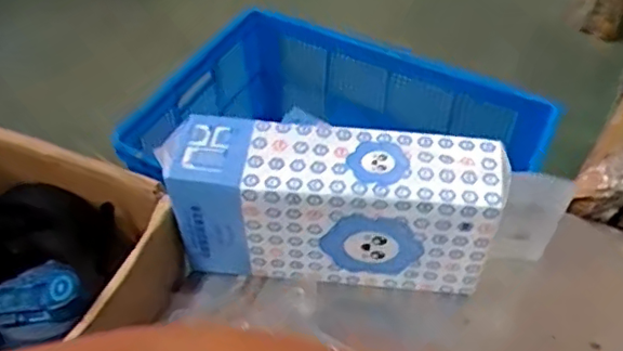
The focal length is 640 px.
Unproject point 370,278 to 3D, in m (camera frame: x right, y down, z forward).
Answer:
(0.067, 0.117, 0.721)

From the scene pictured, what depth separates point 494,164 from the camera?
613 millimetres

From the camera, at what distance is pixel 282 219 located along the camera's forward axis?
65.4 centimetres

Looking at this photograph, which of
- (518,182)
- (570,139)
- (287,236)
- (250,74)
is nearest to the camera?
(518,182)

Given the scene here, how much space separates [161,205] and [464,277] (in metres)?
0.334

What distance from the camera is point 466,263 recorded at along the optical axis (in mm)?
663

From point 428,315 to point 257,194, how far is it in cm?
25.9

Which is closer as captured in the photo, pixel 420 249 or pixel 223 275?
pixel 420 249

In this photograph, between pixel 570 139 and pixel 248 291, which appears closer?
pixel 248 291

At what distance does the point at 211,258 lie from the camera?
2.443 ft

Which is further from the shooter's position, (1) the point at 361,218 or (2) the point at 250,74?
(2) the point at 250,74

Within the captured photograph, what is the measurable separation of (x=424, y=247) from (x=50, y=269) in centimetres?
38.2

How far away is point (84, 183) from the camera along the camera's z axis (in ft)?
2.686

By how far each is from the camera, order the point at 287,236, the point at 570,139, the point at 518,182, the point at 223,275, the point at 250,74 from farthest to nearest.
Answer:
the point at 250,74 > the point at 570,139 > the point at 223,275 > the point at 287,236 > the point at 518,182

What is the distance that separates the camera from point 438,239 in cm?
63.0

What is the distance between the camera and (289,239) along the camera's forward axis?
68.5 cm

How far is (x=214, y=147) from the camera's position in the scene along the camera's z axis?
2.146 feet

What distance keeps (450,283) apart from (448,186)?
0.148m

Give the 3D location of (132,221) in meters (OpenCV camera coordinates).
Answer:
(-0.241, 0.062, 0.859)

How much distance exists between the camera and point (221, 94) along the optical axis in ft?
8.693

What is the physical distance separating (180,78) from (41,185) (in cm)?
180.9

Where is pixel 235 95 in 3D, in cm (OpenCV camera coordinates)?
(-32.7, -34.1, 273.9)

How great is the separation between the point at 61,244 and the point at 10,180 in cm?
16.4
